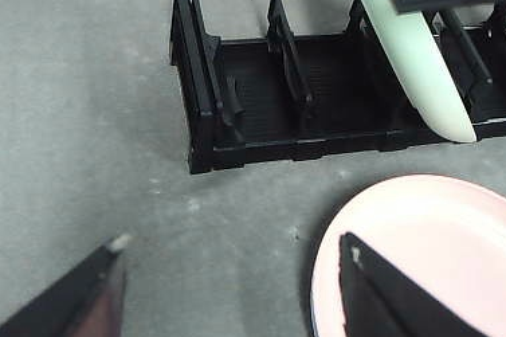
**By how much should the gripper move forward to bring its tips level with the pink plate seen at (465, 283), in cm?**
25.9 centimeters

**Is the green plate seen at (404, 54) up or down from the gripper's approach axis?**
down

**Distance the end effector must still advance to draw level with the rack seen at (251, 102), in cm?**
35.9 centimeters

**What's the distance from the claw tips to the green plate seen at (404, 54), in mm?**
281 millimeters

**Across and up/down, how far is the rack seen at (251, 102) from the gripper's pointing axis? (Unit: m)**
right 0.013 meters / down 0.097 meters

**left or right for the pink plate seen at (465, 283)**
right

